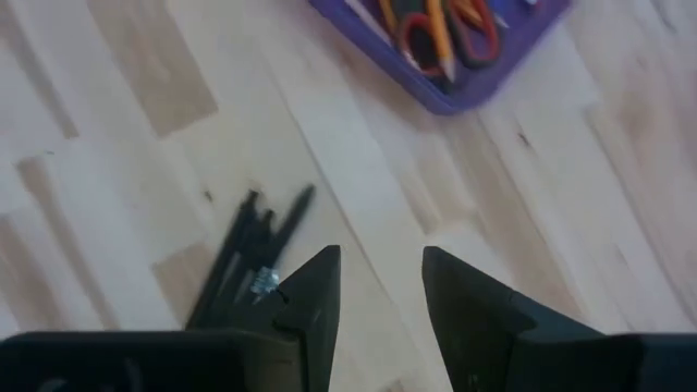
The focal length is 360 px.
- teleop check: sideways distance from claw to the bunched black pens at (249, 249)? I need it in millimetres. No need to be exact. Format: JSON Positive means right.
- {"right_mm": -79}
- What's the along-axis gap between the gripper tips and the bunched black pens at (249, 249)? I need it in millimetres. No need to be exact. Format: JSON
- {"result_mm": 117}
